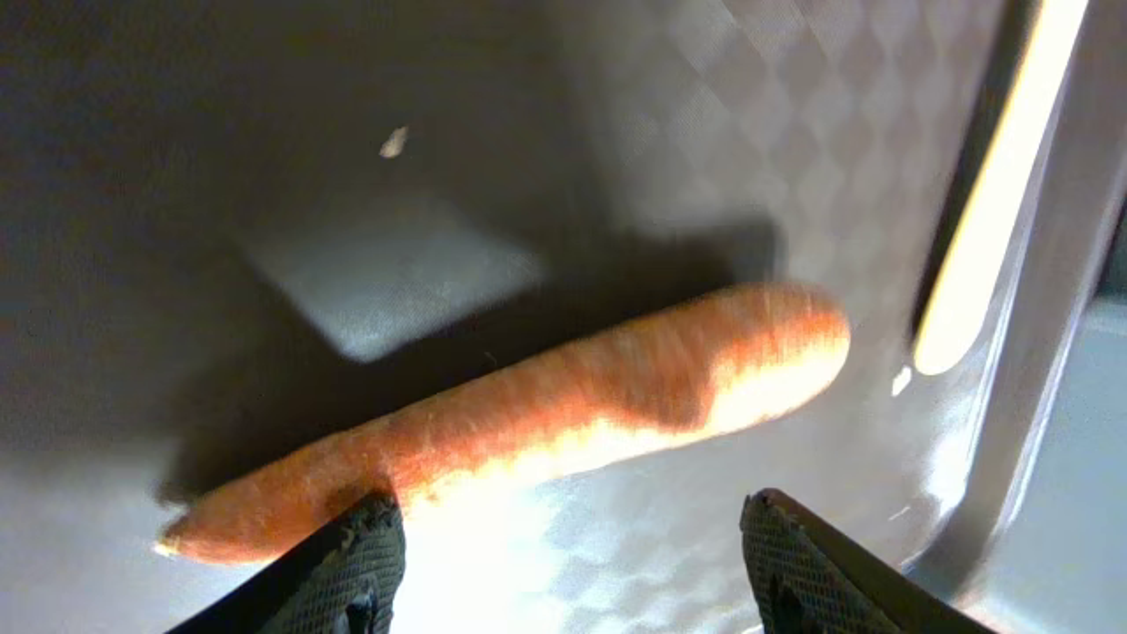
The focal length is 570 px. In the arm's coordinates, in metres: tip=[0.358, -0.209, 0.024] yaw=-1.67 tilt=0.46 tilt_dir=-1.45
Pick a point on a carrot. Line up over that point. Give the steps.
Carrot: at (710, 367)
Where the gripper would land: (542, 491)
Gap right in the image ~ 0.030 m
Gap up in the image ~ 0.021 m
Image right, in the arm's axes = (cos(yaw), sin(yaw)) = (cos(-1.67), sin(-1.67)) = (-0.099, -0.995)
Image up, in the arm's axes = (-sin(yaw), cos(yaw)) = (0.995, -0.099)
Move = gap right * image right + gap up * image up = 0.030 * (-0.099, -0.995) + 0.021 * (0.995, -0.099) = (0.018, -0.032) m
New position = tip + move = (0.358, -0.209) + (0.018, -0.032) = (0.376, -0.241) m
Length of the move = sqrt(0.018**2 + (-0.032)**2) = 0.037 m
Lined up already (within 0.02 m)? 0.037 >= 0.02, so no
